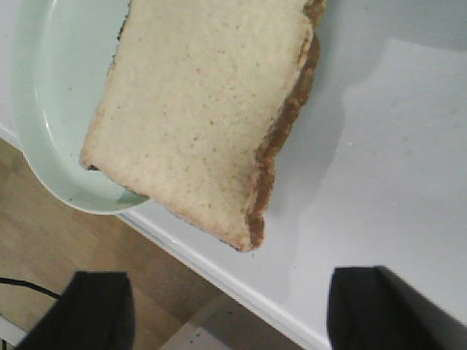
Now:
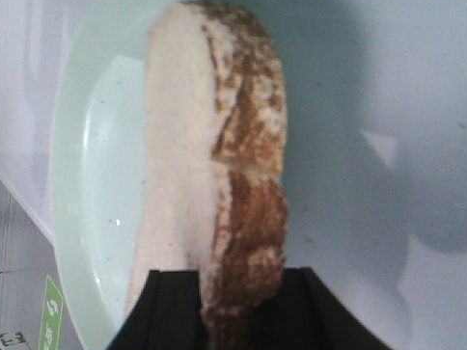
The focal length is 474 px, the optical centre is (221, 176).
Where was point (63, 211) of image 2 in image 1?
[19, 79]
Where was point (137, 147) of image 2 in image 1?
[108, 25]
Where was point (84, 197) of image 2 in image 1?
[39, 70]
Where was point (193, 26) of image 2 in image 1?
out of view
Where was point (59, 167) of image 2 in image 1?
[20, 39]
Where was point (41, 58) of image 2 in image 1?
out of view
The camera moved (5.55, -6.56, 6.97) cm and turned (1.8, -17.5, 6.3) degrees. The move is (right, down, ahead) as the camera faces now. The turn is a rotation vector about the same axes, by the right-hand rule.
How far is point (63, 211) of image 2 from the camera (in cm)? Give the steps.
In image 1: (19, 79)
Lens distortion: small
With the camera's turn undone = (19, 79) rotated by (-1.8, 17.5, -6.3) degrees = (167, 115)
Parallax in x = 167 - 63 = 104 px
Pixels from centre = 167 - 221 = -54 px
Depth = (focal length * move right - pixels from centre * move ahead) / parallax = (474 * 5.55 - (-54) * 6.97) / 104 = (2630.7 - (-376.38)) / 104 = 3007.08 / 104 = 28.9 cm
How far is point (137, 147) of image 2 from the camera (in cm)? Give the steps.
In image 1: (108, 25)
Lens distortion: small
With the camera's turn undone = (108, 25) rotated by (-1.8, 17.5, -6.3) degrees = (241, 50)
Parallax in x = 241 - 137 = 104 px
Pixels from centre = 241 - 221 = 20 px
Depth = (focal length * move right - pixels from centre * move ahead) / parallax = (474 * 5.55 - 20 * 6.97) / 104 = (2630.7 - 139.4) / 104 = 2491.3 / 104 = 24.0 cm
